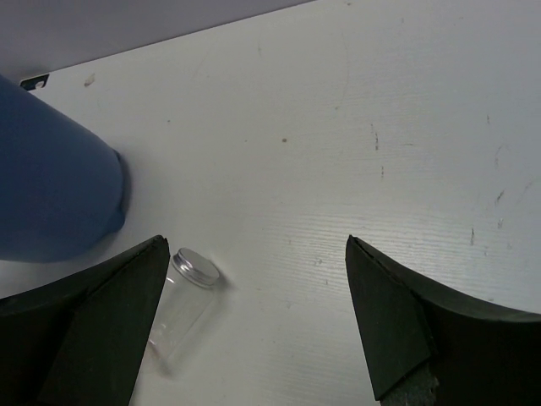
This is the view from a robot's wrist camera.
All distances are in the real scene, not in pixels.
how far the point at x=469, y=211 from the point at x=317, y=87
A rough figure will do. 23 cm
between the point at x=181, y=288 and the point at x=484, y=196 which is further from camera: the point at x=181, y=288
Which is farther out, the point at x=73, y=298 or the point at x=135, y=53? the point at x=135, y=53
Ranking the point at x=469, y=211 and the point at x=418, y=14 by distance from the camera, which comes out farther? the point at x=418, y=14
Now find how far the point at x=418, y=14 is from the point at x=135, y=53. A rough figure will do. 48 cm
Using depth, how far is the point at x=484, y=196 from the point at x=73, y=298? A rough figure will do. 33 cm
